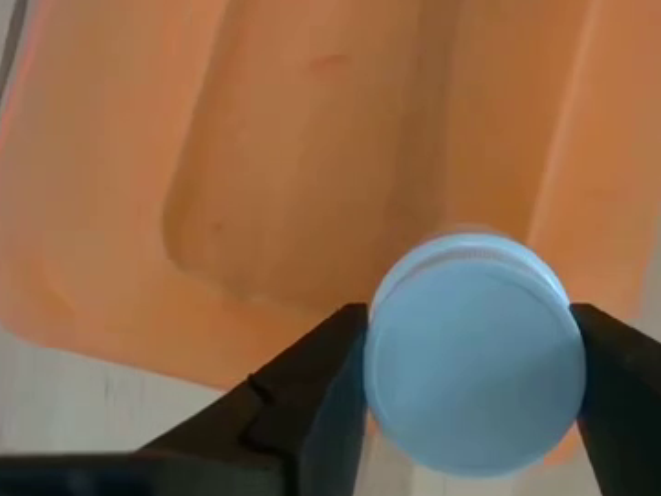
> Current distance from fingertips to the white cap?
about 17 millimetres
